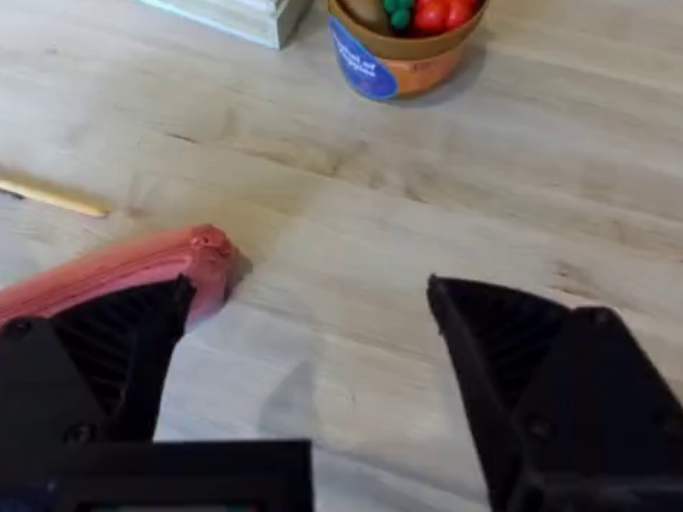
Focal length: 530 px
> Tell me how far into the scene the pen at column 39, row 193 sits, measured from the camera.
I'd say 46 cm.
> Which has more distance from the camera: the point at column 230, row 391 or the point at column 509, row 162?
The point at column 509, row 162, I'd say.
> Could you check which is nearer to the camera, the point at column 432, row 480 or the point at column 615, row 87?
The point at column 432, row 480 is closest.
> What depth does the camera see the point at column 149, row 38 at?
It's about 53 cm away.
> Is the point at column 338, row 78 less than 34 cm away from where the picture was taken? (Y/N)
N
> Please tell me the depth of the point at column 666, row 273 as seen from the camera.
Estimated at 47 cm.
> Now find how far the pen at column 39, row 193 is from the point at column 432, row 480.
Looks like 41 cm.
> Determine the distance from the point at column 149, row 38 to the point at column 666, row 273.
Approximately 53 cm.
